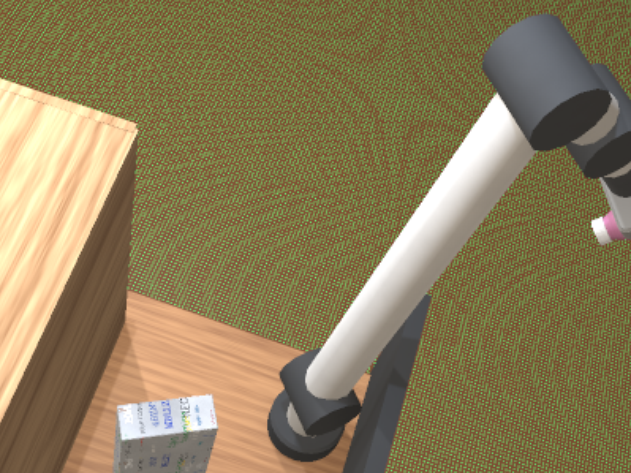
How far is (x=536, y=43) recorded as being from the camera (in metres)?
0.737

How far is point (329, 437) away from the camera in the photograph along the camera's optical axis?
3.876 ft

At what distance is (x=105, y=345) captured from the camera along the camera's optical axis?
115.8 centimetres

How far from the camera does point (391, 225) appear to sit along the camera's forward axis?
2.553 metres

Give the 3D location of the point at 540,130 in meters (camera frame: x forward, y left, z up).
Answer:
(0.737, -0.165, 0.078)

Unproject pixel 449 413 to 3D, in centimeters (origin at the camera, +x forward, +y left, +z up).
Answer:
(228.9, -30.9, -40.7)

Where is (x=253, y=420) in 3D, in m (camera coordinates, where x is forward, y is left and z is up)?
(1.214, 0.074, -0.221)

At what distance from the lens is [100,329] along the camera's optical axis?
1092mm

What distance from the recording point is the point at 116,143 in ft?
3.077

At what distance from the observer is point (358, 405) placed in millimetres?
1110

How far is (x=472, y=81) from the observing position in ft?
9.483

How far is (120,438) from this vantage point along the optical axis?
989mm
